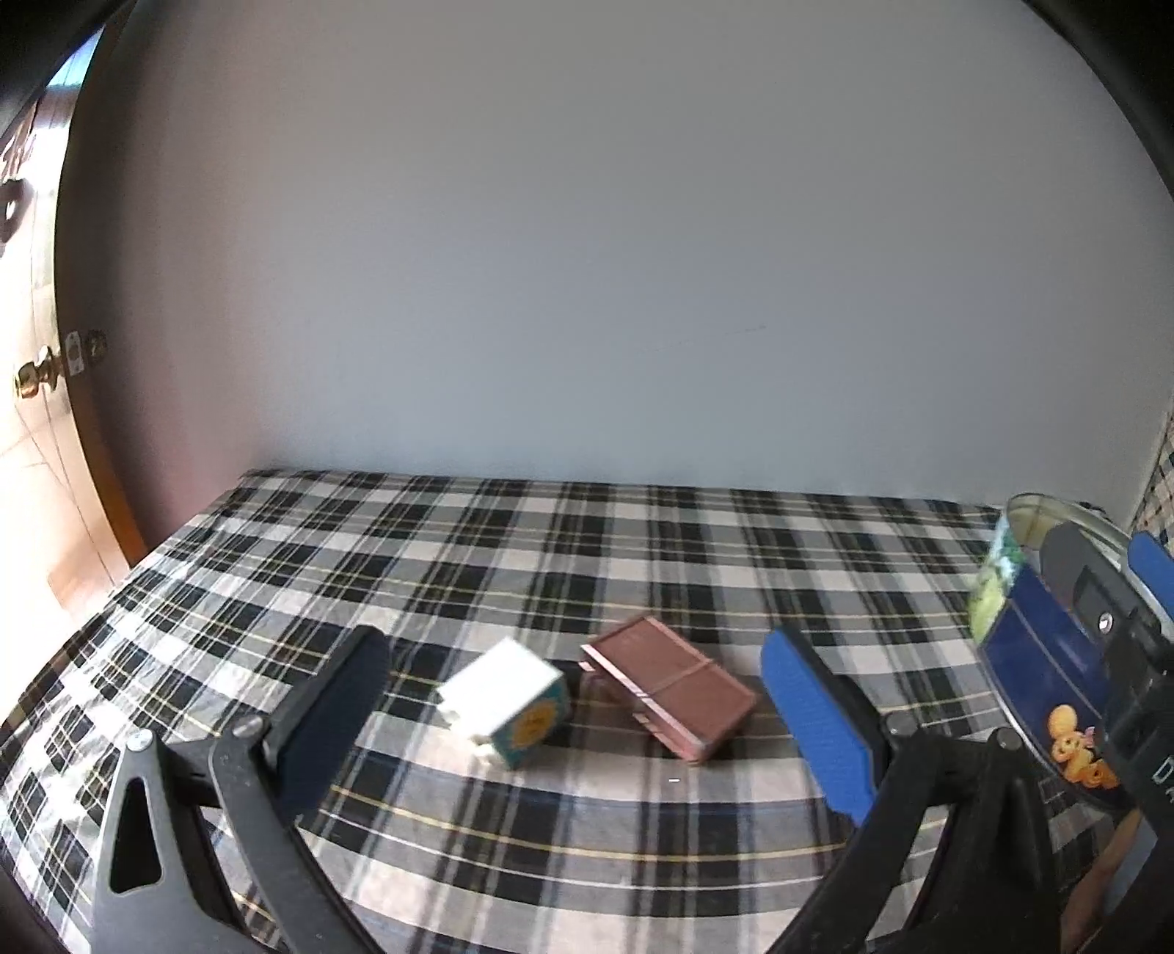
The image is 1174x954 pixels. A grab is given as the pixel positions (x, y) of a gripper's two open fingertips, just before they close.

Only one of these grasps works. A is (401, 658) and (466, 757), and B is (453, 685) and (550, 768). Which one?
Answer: B

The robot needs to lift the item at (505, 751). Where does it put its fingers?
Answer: [[463, 663], [564, 784]]

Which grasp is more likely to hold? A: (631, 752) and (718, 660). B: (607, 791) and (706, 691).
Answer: A

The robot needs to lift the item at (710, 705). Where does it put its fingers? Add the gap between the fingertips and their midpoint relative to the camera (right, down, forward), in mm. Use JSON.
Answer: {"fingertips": [[627, 747], [726, 666]], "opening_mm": 66, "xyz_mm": [47, 88, 178]}

